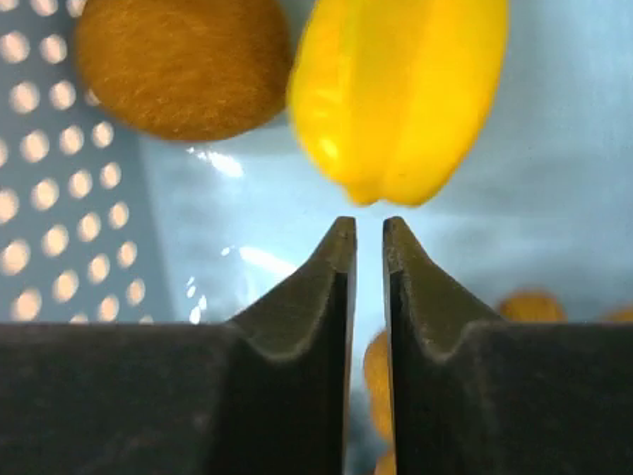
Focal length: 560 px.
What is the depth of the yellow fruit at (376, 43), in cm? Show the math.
Physical size ≈ 5.8 cm
Edge pixels: (311, 14), (493, 95)
Size in the image = √((493 − 311)² + (95 − 14)²) = 199 px
Distance from the camera = focal length × physical size / size in the image = 560 × 5.8 / 199 = 16.3 cm
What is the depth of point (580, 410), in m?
0.031
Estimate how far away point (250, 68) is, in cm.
17.0
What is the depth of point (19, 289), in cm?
15.5
